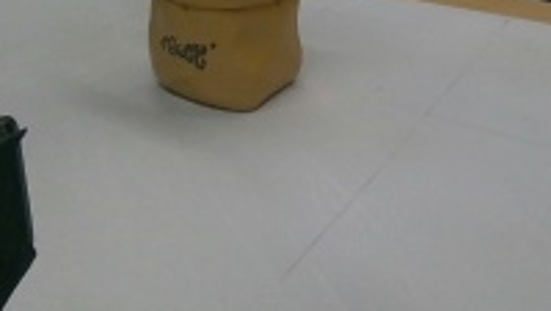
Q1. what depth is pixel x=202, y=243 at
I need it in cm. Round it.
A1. 24cm.

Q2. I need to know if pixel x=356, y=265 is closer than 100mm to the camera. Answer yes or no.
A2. No.

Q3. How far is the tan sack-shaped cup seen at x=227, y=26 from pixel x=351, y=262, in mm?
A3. 132mm.

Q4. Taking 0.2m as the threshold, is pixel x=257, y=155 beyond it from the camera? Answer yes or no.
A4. Yes.

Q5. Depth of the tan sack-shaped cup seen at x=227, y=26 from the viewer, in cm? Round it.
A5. 29cm.

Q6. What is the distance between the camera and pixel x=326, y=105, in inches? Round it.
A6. 13in.

